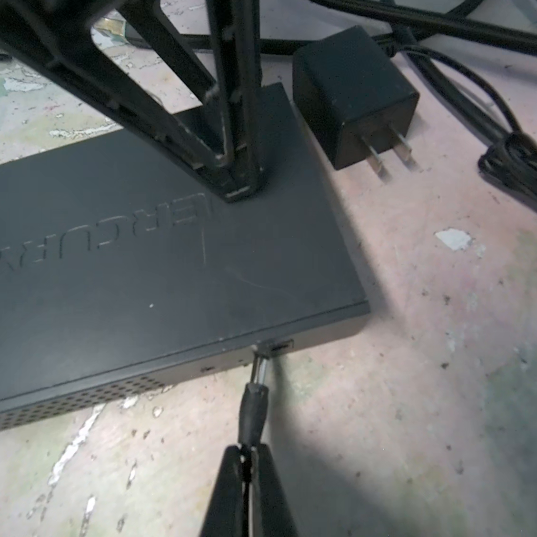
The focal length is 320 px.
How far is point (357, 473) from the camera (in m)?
0.102
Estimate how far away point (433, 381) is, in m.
0.109
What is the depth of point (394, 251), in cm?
12.9
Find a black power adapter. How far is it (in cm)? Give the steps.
Position in the image: (354, 96)
Opposite edges: (321, 40), (388, 149)
Apparent span = sqrt((388 - 321)^2 + (149 - 40)^2) = 128 px
Real span: about 5.5 cm
Distance = focal length * real span / apparent span = 320 * 5.5 / 128 = 13.8 cm
